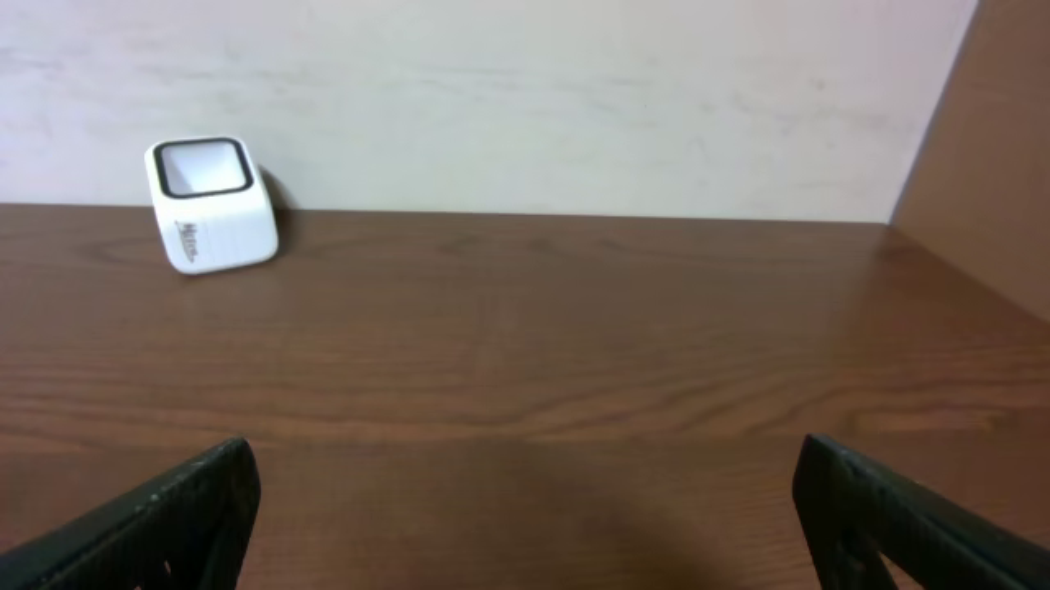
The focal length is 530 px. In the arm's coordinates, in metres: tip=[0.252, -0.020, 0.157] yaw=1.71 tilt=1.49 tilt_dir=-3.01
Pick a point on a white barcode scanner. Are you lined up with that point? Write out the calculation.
White barcode scanner: pixel (214, 207)
Going straight down, the gripper lands: below the picture
Error right in the picture ≈ -0.255 m
Error up in the picture ≈ 0.355 m
Picture right, in the arm's axes = (cos(yaw), sin(yaw)) = (cos(1.71), sin(1.71)) = (-0.139, 0.990)
Picture up, in the arm's axes = (-sin(yaw), cos(yaw)) = (-0.990, -0.139)
Move = error right · picture right + error up · picture up = -0.255 · (-0.139, 0.990) + 0.355 · (-0.990, -0.139) = (-0.316, -0.302) m
Goal = tip + move = (0.252, -0.020) + (-0.316, -0.302) = (-0.064, -0.322) m
Length of the move = √((-0.316)² + (-0.302)²) = 0.437 m
Lined up (within 0.02 m)? 0.437 ≥ 0.02, so no
